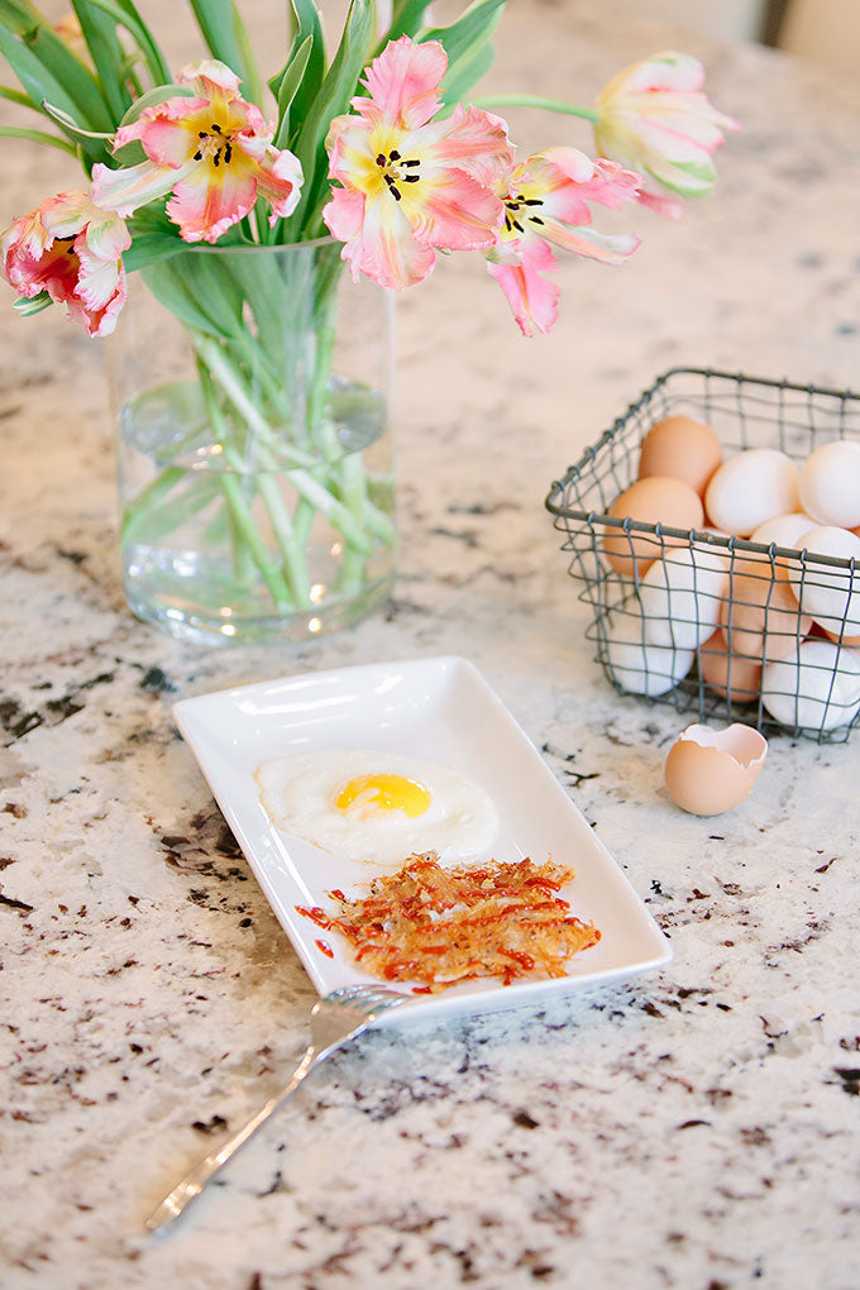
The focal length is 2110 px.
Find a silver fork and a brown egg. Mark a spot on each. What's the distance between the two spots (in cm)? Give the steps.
Silver fork: at (321, 1045), depth ≈ 77.9 cm
Brown egg: at (763, 610), depth ≈ 94.1 cm
Offset in the image plane ≈ 24.9 cm
Depth offset = 94.1 - 77.9 = 16.2 cm
Total distance = √(offset in the image plane² + depth offset²) = √(24.9² + 16.2²) = 29.7 cm
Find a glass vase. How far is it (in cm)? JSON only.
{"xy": [253, 445], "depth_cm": 98.0}
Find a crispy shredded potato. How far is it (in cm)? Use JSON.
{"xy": [462, 923], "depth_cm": 82.3}
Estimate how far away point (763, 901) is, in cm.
87.2
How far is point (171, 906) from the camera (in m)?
0.866
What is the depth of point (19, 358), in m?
1.300
